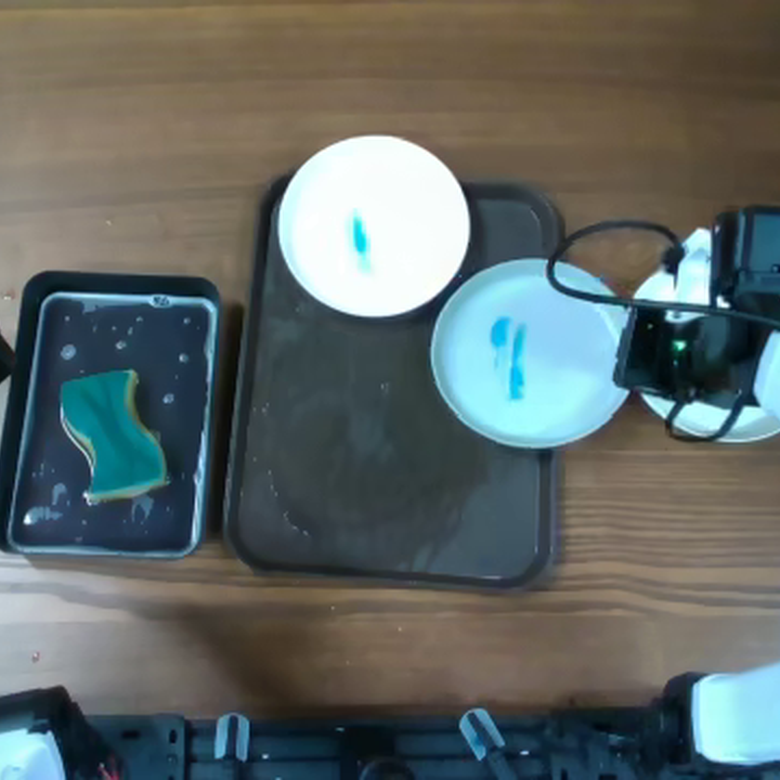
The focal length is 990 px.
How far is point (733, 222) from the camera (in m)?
0.716
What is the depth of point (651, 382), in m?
0.800
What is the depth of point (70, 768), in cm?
69.9
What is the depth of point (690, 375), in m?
0.763
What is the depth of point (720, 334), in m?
0.656
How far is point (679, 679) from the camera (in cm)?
71.8
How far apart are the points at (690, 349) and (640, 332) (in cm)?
5.5
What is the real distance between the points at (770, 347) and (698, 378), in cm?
14.5
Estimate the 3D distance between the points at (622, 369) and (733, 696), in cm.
27.2
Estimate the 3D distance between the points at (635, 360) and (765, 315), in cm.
18.4
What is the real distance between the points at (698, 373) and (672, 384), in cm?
4.9
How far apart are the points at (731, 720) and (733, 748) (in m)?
0.017
